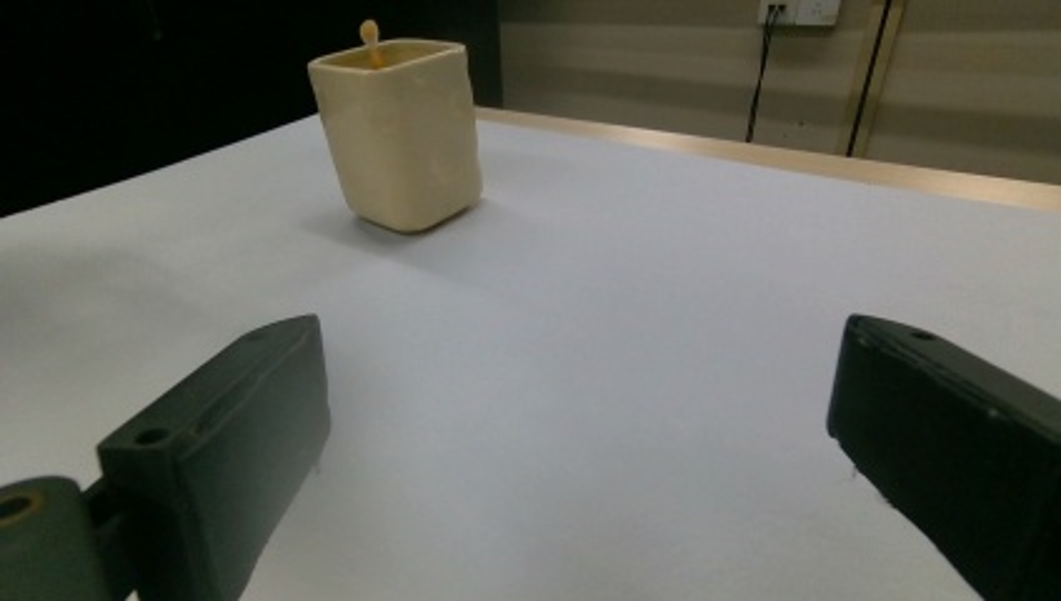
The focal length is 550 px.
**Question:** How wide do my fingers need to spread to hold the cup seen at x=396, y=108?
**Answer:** 9.7 cm.

